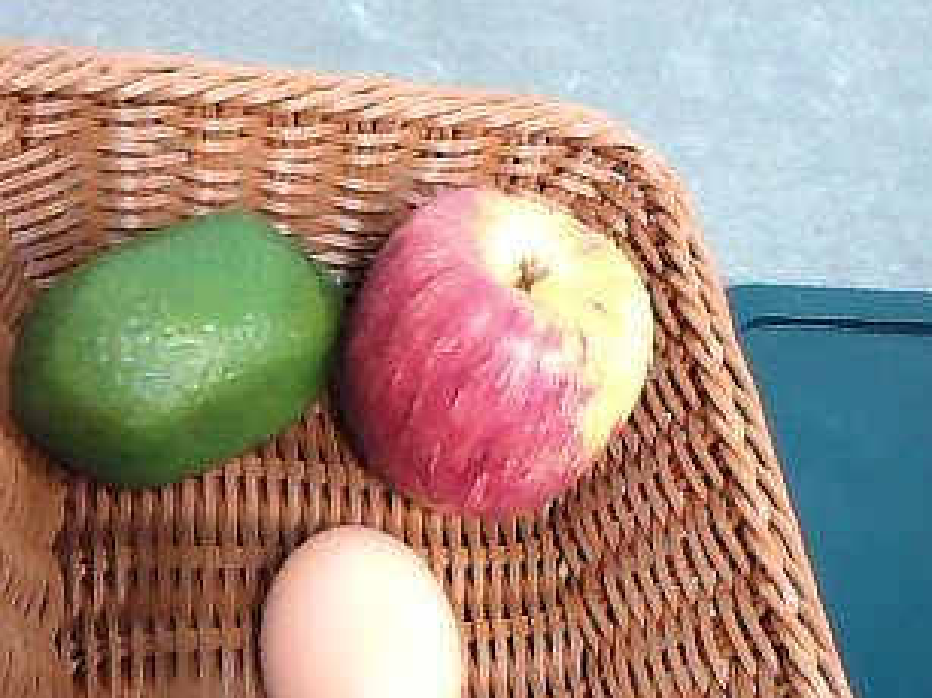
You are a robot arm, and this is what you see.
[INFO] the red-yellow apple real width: 6.7 centimeters
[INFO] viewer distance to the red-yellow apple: 30.1 centimeters
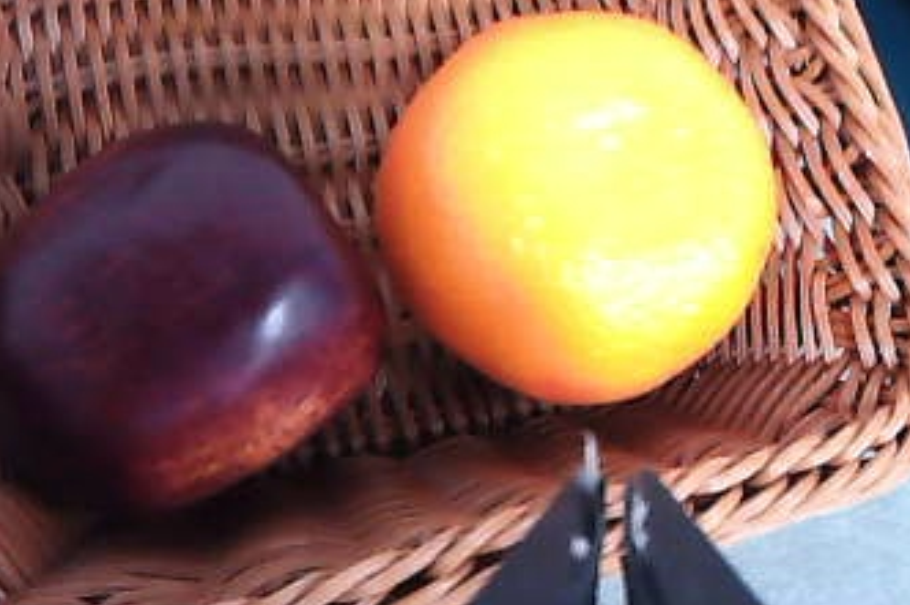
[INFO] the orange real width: 7.2 centimeters
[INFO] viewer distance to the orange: 22.0 centimeters
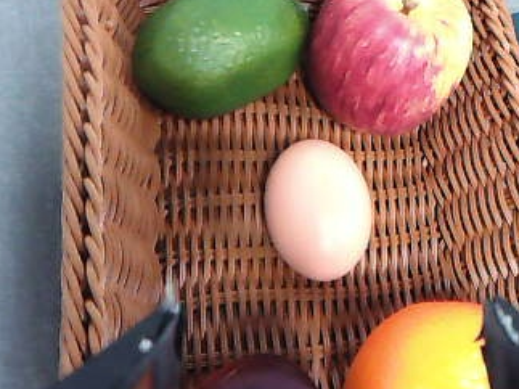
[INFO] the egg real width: 4.3 centimeters
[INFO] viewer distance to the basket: 31.2 centimeters
